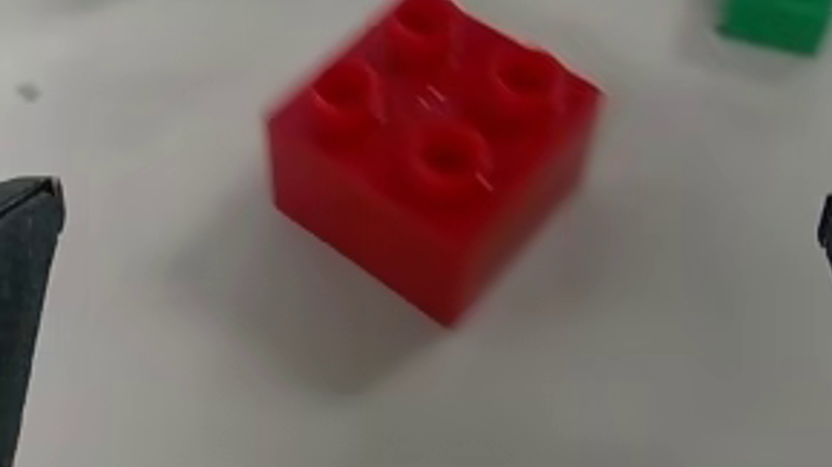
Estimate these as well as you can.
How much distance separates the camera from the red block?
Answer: 13.8 cm
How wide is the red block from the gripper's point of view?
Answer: 3.5 cm
